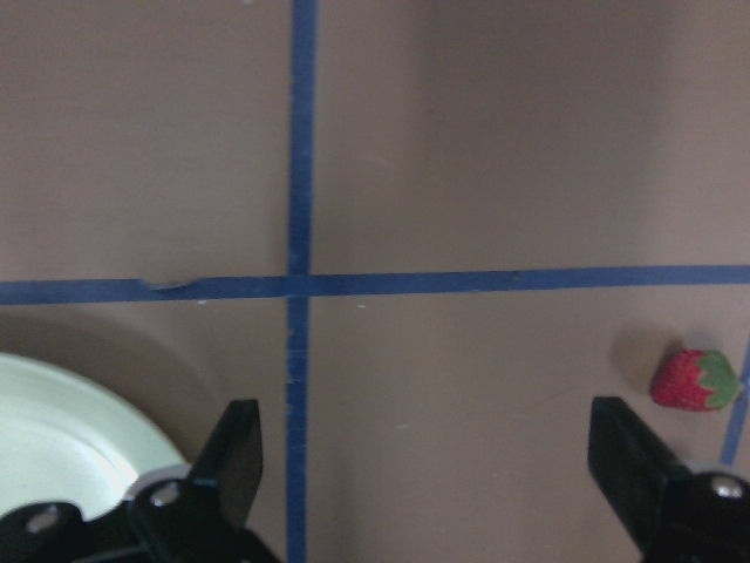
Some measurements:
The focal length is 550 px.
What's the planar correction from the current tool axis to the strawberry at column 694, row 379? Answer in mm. Right by 132 mm / down by 28 mm
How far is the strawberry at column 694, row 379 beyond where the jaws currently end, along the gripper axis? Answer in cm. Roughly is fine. 10 cm
